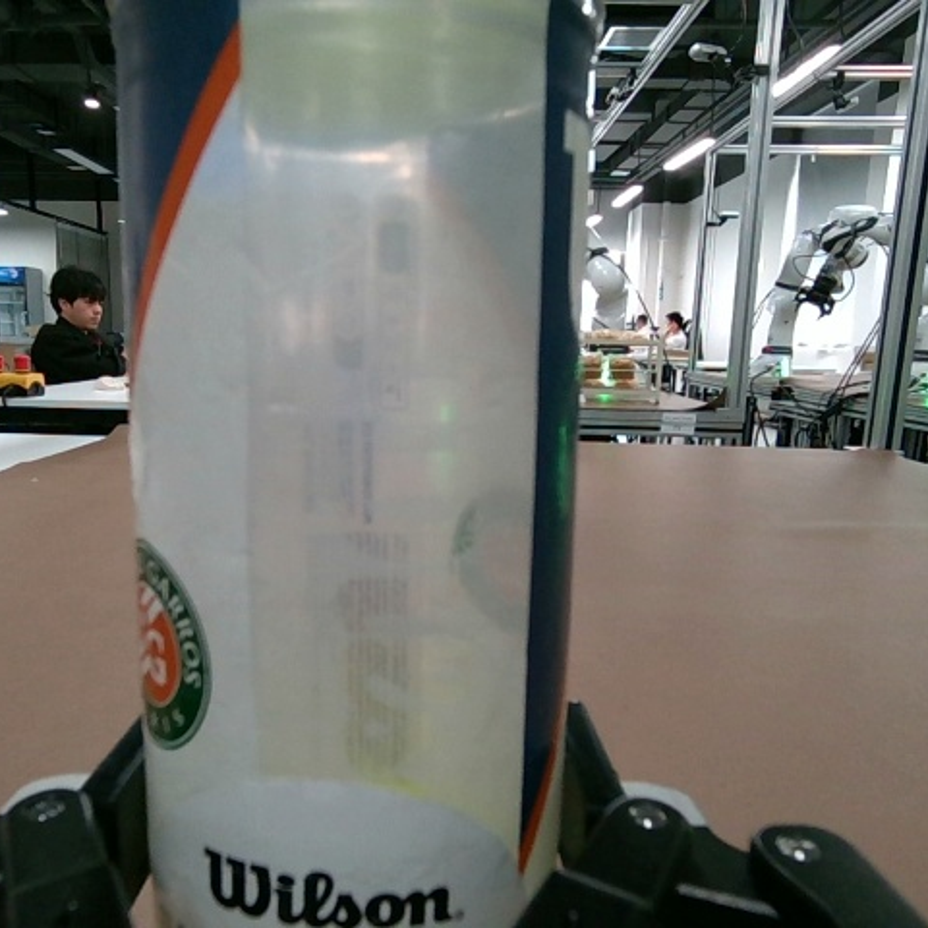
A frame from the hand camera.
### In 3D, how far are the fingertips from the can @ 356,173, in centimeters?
The fingertips are 12.4 centimeters from the can @ 356,173.

